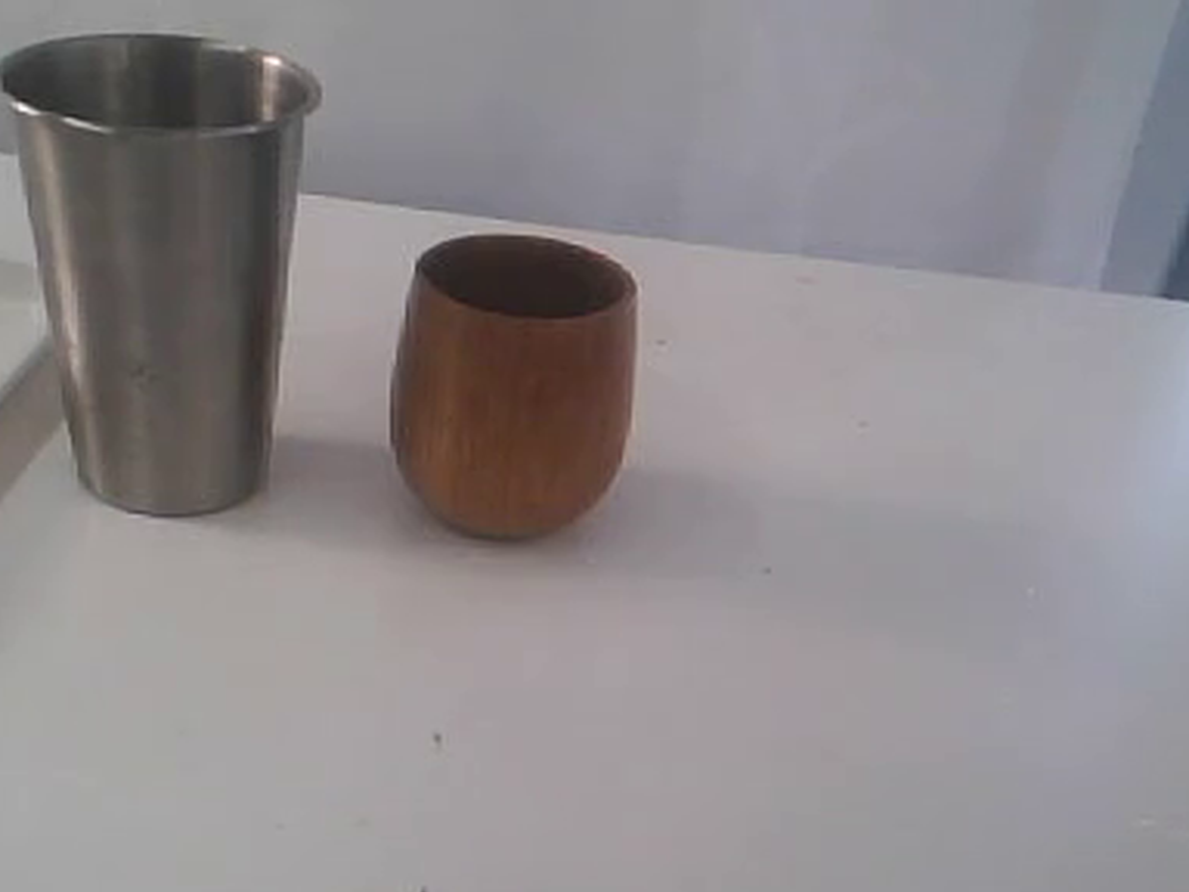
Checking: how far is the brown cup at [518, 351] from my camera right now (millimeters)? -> 442 mm
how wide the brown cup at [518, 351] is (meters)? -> 0.072 m
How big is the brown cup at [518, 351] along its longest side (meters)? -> 0.101 m
